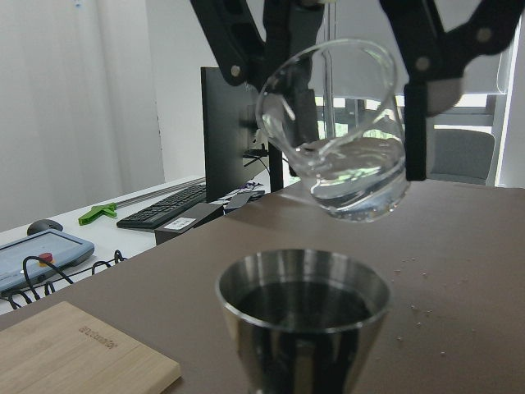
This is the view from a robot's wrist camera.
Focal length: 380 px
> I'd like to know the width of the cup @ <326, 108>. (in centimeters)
5.2 cm
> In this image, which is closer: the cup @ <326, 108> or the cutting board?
the cup
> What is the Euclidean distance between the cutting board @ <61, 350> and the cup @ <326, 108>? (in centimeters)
44.9 cm
